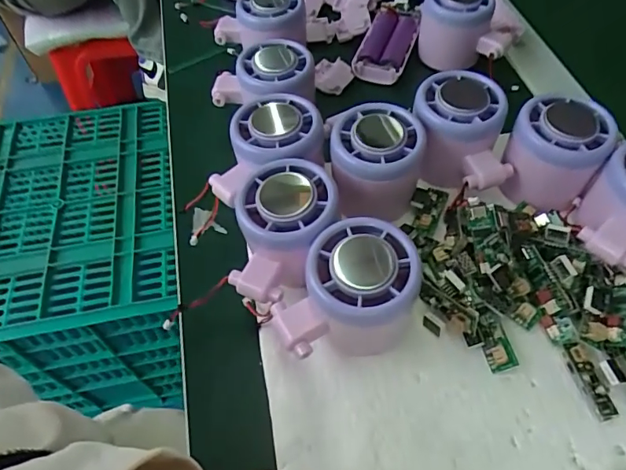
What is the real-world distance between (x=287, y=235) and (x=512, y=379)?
0.14 meters

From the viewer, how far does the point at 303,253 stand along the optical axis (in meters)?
0.24

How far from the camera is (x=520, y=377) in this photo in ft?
0.82

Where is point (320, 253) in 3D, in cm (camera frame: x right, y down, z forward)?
(0.4, 0.9, 23.5)

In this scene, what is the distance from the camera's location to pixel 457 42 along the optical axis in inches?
15.34

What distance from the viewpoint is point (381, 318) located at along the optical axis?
8.61 inches

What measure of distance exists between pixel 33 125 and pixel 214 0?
568 millimetres

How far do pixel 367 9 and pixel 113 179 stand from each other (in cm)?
54.9

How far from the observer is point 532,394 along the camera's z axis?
0.25 metres

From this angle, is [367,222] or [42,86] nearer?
[367,222]

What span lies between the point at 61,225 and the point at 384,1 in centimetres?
58.8

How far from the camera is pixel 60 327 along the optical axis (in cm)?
66.1

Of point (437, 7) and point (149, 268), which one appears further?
point (149, 268)

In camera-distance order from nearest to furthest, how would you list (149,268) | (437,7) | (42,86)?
(437,7), (149,268), (42,86)

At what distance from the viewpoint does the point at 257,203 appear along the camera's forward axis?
25.1cm

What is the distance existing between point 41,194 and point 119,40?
314 millimetres

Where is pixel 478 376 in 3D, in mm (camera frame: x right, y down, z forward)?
(87, 74, 251)

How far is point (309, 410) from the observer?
0.24 metres

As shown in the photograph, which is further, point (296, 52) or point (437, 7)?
point (437, 7)

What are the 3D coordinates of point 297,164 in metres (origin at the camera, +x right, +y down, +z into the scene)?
(-0.008, -0.039, 0.263)

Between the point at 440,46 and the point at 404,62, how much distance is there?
0.04 metres

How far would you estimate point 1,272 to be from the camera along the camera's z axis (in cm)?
69.5

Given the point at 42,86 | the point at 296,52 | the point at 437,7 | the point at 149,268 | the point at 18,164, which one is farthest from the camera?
the point at 42,86
